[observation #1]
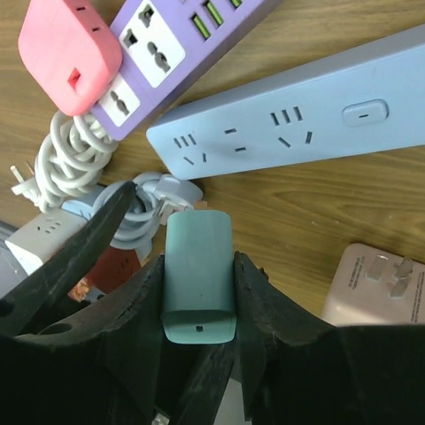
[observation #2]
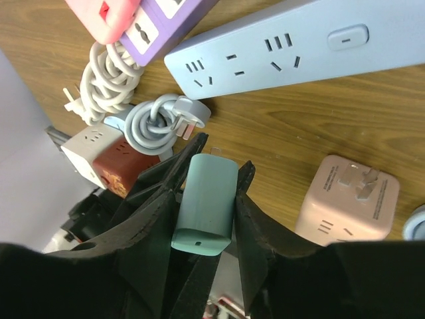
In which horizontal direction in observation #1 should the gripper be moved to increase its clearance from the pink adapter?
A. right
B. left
A.

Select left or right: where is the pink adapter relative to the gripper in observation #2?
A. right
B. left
A.

